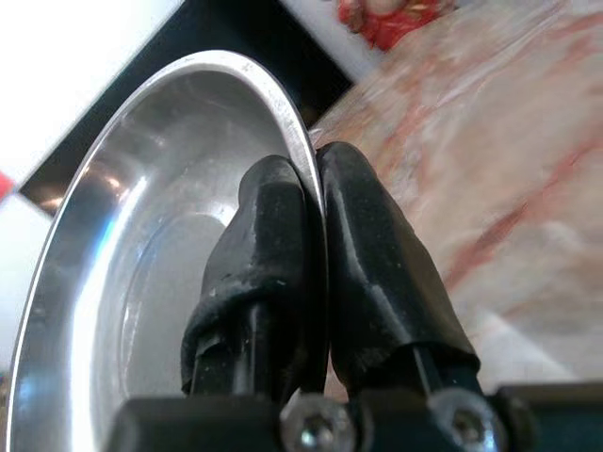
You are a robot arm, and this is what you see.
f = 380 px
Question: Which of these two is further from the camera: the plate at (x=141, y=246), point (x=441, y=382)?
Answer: The plate at (x=141, y=246).

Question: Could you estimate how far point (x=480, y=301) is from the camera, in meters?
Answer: 0.212m.

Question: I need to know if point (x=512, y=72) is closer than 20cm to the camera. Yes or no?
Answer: No.

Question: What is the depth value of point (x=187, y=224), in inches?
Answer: 6.8in.

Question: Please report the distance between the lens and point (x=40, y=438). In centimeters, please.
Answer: 16.6cm.

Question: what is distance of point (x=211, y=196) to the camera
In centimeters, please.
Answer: 16.4cm.

